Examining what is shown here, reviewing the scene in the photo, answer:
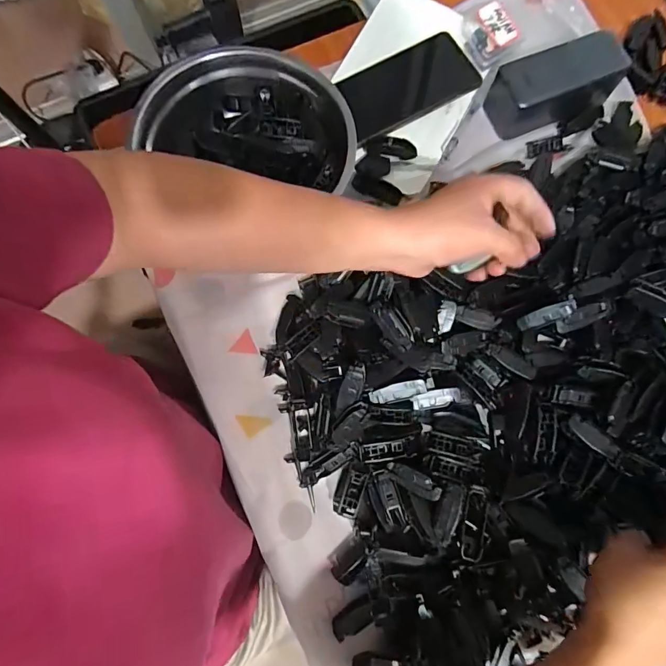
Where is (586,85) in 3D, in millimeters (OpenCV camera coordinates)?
(256, -248, 427)

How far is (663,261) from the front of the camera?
1.213 feet

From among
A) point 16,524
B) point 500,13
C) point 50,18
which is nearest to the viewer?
point 16,524

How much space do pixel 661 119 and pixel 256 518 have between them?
23.33 inches

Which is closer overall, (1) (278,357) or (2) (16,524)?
(2) (16,524)

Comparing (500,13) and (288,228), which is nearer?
(288,228)

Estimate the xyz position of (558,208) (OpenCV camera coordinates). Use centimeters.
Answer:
(21.9, -12.0, 40.2)

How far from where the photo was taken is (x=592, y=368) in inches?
13.65

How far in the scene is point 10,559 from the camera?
156 millimetres

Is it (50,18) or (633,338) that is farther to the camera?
(50,18)

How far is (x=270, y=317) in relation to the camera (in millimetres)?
403

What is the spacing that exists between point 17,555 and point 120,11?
1.37m

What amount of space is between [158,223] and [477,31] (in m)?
0.41

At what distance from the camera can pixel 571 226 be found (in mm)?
393

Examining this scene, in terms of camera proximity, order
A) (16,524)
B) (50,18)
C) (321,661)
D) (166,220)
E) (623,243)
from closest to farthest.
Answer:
(16,524) → (166,220) → (321,661) → (623,243) → (50,18)

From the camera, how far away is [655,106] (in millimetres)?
458

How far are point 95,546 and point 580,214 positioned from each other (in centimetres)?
46.1

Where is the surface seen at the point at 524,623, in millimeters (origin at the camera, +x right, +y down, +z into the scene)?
(152, 230, 305)

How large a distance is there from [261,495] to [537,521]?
237 mm

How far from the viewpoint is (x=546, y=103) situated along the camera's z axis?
43.6cm

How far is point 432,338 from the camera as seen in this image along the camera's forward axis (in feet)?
1.21

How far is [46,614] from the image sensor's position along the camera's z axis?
0.16 m

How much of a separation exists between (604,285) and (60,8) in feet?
5.20
